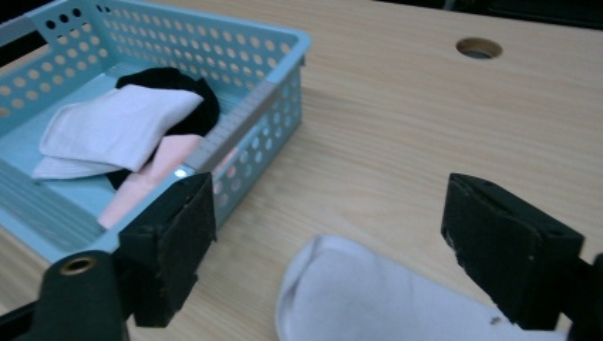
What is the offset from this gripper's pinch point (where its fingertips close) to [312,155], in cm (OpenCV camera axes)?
(0.1, -1.9, 15.4)

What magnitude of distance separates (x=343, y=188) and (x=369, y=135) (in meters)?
0.063

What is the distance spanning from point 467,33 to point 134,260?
43.7 centimetres

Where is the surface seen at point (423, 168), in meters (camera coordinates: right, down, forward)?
(0.099, -0.001, 0.249)

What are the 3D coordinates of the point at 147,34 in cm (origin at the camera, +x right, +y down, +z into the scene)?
(-16.2, -14.3, 32.4)

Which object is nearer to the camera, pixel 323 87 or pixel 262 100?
pixel 262 100

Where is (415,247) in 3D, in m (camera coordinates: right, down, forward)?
(0.077, 0.052, 0.207)

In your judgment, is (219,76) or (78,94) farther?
(78,94)

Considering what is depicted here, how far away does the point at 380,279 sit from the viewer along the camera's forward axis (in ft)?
0.640

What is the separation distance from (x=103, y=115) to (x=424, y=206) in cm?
27.2

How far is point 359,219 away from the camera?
22.4 cm

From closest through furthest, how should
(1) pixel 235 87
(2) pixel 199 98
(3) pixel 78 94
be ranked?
(2) pixel 199 98
(1) pixel 235 87
(3) pixel 78 94

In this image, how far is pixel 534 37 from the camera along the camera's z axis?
361 millimetres

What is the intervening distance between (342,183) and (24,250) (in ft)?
0.795

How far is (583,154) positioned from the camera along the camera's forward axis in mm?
247

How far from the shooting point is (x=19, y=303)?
0.664ft

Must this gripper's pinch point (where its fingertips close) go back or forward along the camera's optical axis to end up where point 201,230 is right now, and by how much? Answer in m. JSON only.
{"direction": "back", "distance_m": 0.029}

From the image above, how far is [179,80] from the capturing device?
30.3cm

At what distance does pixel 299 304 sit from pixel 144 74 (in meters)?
0.284

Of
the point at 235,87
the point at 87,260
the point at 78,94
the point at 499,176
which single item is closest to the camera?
the point at 87,260

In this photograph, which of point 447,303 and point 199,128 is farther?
point 199,128

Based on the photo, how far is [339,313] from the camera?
0.600ft

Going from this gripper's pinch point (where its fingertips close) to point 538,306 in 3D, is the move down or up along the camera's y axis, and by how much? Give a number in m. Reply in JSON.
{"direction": "down", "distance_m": 0.022}

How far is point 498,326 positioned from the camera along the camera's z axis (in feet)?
0.568

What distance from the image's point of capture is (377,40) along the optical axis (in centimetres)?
38.2

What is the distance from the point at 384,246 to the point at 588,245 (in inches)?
5.13

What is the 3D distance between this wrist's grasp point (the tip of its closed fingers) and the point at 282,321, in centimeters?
10.0
